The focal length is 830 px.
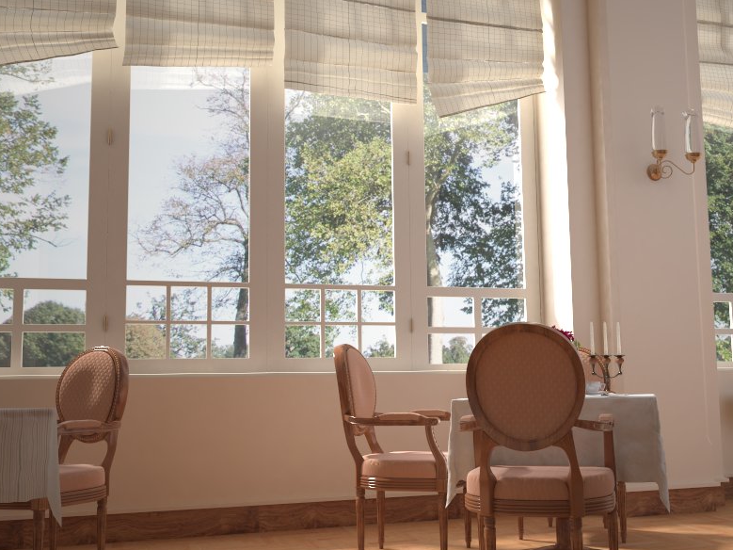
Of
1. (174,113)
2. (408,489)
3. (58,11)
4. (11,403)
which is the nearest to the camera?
(408,489)

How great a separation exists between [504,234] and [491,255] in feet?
0.54

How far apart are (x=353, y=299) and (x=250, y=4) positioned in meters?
1.71

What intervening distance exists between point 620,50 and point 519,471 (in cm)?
299

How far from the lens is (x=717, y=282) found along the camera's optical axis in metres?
5.43

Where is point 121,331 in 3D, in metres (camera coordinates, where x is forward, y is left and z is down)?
(4.41, 1.27, 0.30)

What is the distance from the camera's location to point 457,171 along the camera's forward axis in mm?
5041

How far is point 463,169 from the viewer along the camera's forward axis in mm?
5051

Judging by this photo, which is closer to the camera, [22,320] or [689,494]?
[22,320]

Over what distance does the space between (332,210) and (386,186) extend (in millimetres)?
361

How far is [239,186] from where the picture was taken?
4.68 m

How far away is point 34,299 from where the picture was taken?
4330 mm

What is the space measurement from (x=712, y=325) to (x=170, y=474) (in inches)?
128

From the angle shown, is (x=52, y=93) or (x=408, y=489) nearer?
(x=408, y=489)

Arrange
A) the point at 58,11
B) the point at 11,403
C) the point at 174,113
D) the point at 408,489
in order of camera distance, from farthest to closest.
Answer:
the point at 174,113, the point at 58,11, the point at 11,403, the point at 408,489

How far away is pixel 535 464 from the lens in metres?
3.10

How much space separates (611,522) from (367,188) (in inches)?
100

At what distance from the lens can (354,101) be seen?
16.2ft

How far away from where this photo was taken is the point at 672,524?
4226 millimetres

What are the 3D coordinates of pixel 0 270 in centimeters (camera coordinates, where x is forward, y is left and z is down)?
(431, 184, -2)

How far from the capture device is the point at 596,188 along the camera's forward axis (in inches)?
191

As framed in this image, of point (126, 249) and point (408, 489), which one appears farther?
point (126, 249)

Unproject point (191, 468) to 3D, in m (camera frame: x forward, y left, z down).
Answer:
(4.26, 0.89, 0.98)
